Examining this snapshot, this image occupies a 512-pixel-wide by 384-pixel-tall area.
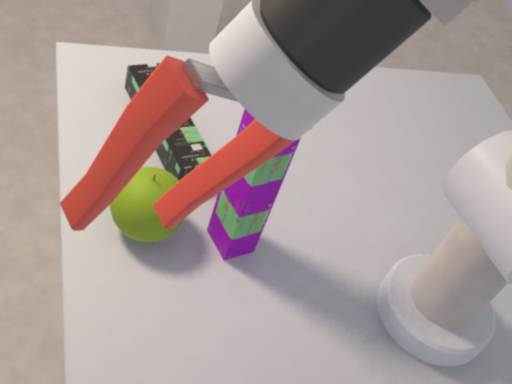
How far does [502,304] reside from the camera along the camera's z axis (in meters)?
0.789

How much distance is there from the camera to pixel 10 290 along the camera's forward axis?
53.56 inches

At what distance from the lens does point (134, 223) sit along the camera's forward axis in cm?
66.9

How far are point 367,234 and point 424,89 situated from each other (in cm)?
37.2

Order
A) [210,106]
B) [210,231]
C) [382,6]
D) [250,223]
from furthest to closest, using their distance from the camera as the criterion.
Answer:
[210,106], [210,231], [250,223], [382,6]

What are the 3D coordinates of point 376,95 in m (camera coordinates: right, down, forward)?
(0.192, -0.154, 1.024)

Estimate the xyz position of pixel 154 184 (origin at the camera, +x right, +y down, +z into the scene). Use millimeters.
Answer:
(-107, -8, 673)

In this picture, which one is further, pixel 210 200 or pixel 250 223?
pixel 210 200

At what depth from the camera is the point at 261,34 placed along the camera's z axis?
0.293m

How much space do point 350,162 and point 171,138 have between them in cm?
26.3

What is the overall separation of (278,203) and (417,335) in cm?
23.6

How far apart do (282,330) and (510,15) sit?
2.637 m

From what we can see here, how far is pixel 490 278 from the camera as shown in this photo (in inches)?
24.74

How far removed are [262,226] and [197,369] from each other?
170 mm

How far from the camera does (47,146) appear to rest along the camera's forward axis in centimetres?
165.9

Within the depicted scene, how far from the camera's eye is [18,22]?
197.2 centimetres

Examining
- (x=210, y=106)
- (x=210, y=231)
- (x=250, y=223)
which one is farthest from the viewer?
(x=210, y=106)

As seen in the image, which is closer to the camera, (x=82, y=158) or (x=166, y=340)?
(x=166, y=340)

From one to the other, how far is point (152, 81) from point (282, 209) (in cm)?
52.2

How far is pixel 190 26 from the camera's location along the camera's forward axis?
1.959 metres

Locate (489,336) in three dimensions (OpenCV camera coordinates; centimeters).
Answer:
(25.6, 15.9, 70.5)

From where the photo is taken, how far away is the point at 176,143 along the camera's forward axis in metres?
0.778
